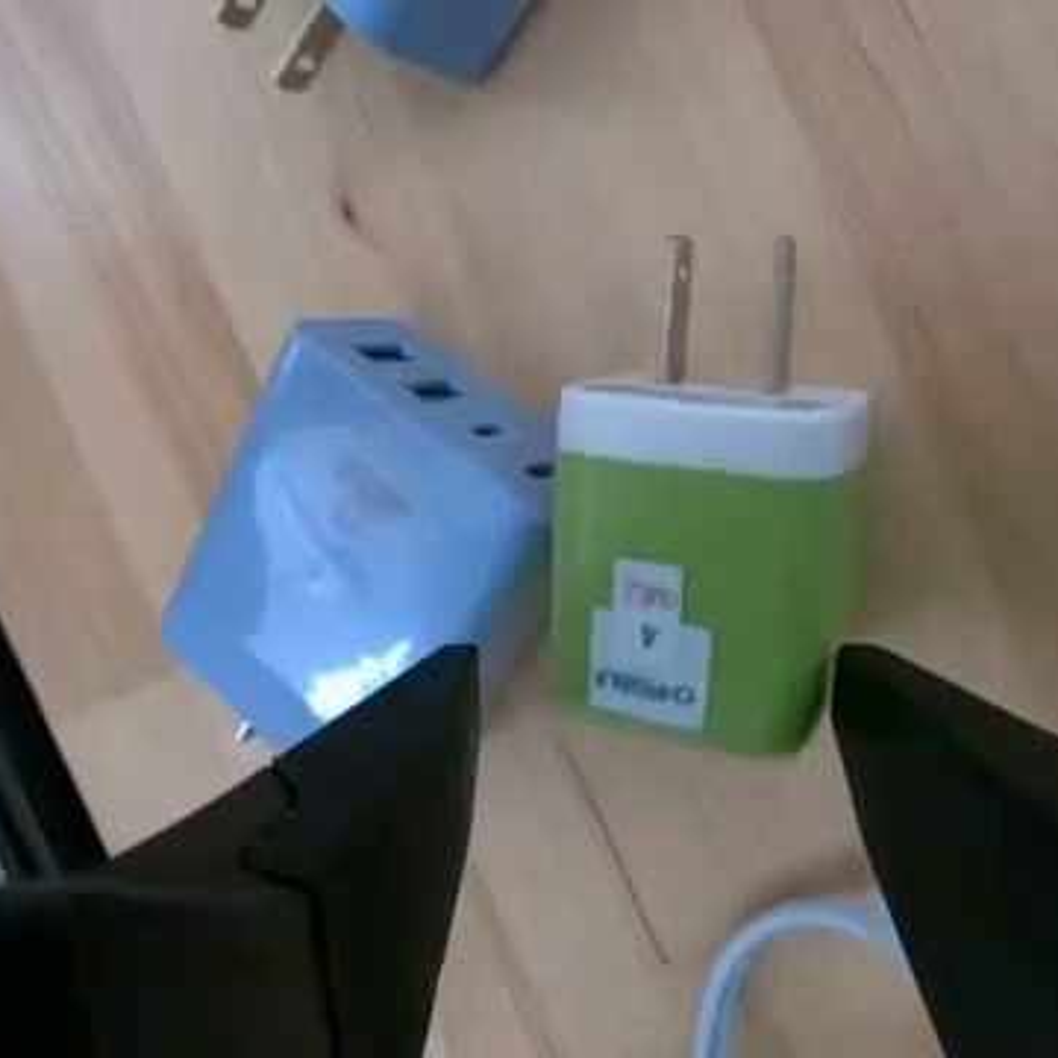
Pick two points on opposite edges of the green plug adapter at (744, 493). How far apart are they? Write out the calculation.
True span: about 3.0 cm
Edge pixels: (558, 474), (859, 505)
Span in pixels = sqrt((859 - 558)^2 + (505 - 474)^2) = 303 px
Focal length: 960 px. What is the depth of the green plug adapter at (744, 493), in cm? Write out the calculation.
Distance = focal length * true span / span in pixels = 960 * 3.0 / 303 = 9.5 cm
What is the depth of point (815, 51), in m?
0.112
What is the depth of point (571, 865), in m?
0.150
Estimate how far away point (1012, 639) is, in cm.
11.7
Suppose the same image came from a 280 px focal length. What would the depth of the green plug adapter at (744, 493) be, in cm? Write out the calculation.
Distance = focal length * true span / span in pixels = 280 * 3.0 / 303 = 2.8 cm
